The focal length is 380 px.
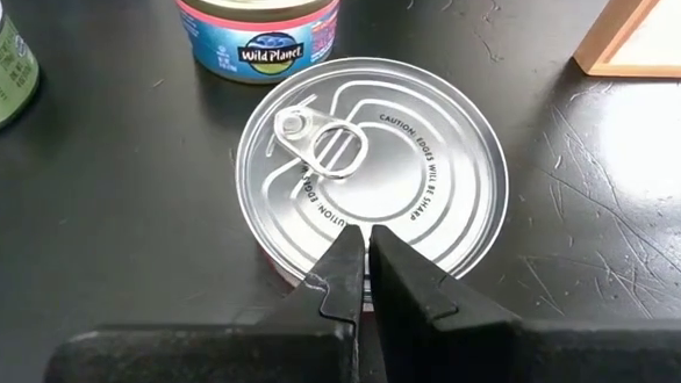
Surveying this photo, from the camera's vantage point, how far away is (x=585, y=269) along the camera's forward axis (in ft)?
0.443

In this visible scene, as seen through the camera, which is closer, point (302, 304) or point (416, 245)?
point (302, 304)

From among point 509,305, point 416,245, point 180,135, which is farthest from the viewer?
point 180,135

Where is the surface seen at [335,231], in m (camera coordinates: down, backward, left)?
(0.011, -0.103, 0.001)

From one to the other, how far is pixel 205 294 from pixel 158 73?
3.99 inches

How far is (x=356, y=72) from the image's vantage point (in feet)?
0.380

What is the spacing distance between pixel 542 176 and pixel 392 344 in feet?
0.360

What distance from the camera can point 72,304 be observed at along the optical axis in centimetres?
11.0

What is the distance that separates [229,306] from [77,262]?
5.1 centimetres

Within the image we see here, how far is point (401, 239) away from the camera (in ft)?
0.312

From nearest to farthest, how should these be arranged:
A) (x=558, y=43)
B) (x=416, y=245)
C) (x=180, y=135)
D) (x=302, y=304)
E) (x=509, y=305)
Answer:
(x=302, y=304) < (x=416, y=245) < (x=509, y=305) < (x=180, y=135) < (x=558, y=43)

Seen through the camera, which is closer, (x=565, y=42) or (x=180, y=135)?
(x=180, y=135)

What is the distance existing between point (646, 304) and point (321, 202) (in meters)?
0.119

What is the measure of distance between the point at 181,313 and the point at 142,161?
2.36 inches

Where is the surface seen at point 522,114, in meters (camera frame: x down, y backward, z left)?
(-0.035, -0.172, -0.083)

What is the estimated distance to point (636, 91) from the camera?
190 mm

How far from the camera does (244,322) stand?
0.110m

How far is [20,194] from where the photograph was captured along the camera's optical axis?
126 mm

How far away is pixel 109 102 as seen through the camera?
0.150 meters

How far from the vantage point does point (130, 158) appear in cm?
13.8

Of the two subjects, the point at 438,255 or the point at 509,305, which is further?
the point at 509,305

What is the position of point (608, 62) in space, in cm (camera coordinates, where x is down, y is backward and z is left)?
(-6.5, -18.8, -13.5)

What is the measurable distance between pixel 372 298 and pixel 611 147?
14.0 centimetres
